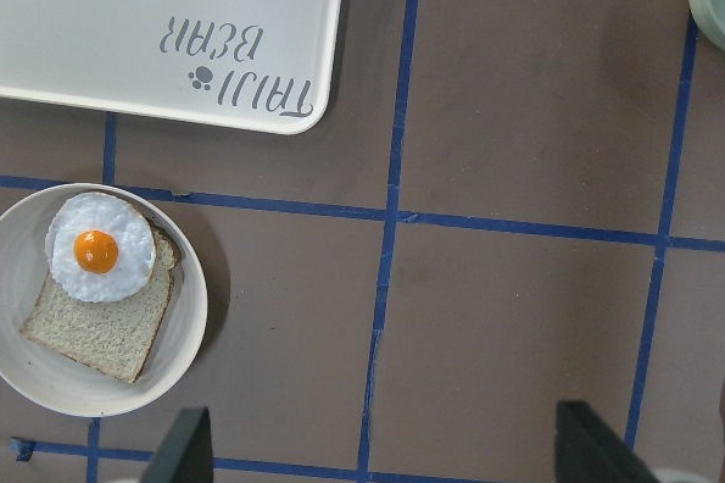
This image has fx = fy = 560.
Q1. Should the TCP slide left or right to align with the bread near 109,337?
(A) left
(B) right
A1. (A) left

Q2. How far must the end effector move forward until its tips are level with the bread near 109,337?
(A) 0.565 m
(B) 0.314 m
A2. (B) 0.314 m

